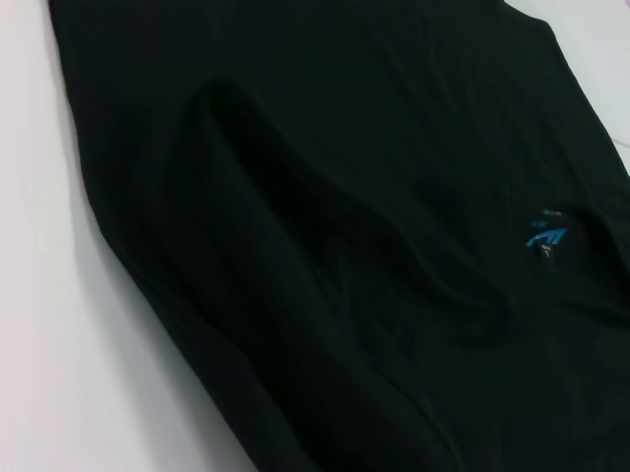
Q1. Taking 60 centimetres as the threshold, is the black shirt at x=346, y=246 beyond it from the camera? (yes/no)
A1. No.

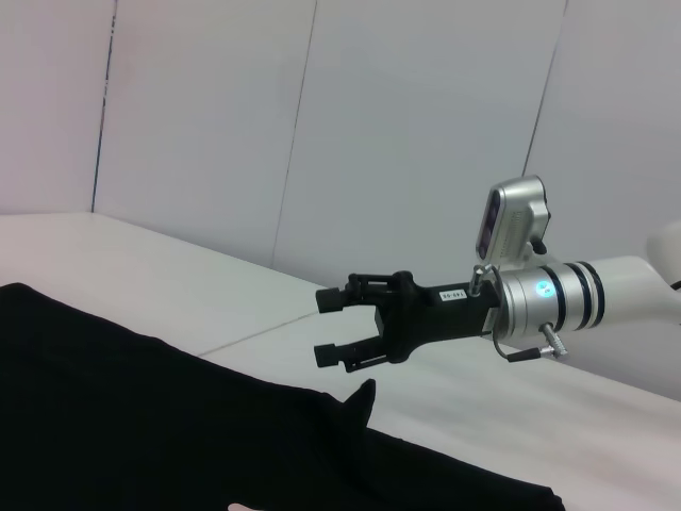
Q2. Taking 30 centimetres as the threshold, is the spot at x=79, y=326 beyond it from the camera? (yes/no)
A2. Yes.

